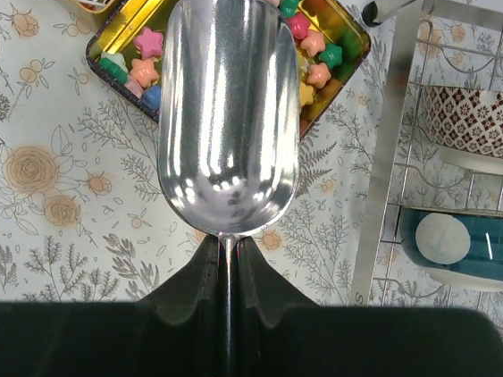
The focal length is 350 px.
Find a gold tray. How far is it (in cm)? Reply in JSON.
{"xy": [148, 6], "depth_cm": 27.9}
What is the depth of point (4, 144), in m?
0.29
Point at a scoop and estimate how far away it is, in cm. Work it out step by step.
Pixel: (228, 151)
Edge pixels: (165, 196), (290, 199)
Size in the image = √((290 − 165)² + (199 − 196)²) = 125 px
Actual size ≈ 4.9 cm
Depth = focal length × actual size / size in the image = 350 × 4.9 / 125 = 13.7 cm
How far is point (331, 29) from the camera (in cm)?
32.2
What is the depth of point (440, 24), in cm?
37.2
